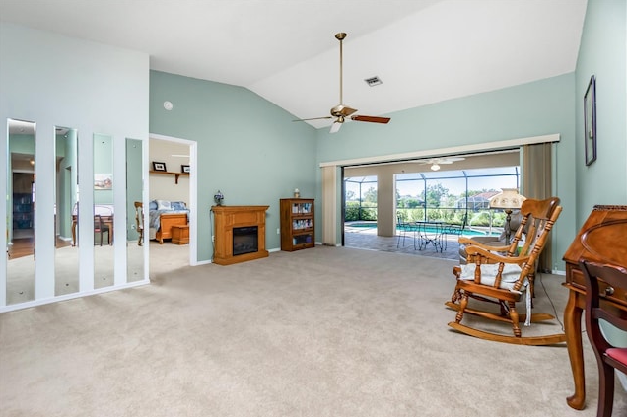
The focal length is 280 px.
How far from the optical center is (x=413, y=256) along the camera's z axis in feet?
18.6

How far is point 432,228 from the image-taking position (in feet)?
32.4

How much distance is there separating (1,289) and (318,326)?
10.5ft

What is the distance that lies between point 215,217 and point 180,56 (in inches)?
99.9

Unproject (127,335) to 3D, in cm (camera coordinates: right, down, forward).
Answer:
(-152, 104, 232)

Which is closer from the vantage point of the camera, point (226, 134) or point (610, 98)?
point (610, 98)

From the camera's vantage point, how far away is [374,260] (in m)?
5.29

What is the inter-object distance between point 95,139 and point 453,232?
33.5 ft

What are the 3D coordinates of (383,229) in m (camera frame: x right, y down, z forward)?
(2.33, 0.70, 9.57)

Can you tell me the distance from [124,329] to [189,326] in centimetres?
54

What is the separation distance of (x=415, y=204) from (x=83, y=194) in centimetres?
1020

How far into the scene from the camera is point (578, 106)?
385 cm

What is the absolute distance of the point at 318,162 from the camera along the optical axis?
7338 mm

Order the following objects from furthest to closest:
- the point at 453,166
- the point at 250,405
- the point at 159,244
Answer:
the point at 453,166
the point at 159,244
the point at 250,405

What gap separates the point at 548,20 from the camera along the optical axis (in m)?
3.31

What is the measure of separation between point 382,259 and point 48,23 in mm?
5541

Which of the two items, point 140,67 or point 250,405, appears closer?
point 250,405

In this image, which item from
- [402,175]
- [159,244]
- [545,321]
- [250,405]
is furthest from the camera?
[402,175]

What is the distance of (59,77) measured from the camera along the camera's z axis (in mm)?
3163

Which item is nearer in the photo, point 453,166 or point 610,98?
point 610,98

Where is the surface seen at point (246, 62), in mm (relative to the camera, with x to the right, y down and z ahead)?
(-1044, -2286, 4457)

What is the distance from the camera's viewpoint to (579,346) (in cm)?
149

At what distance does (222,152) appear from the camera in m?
5.32
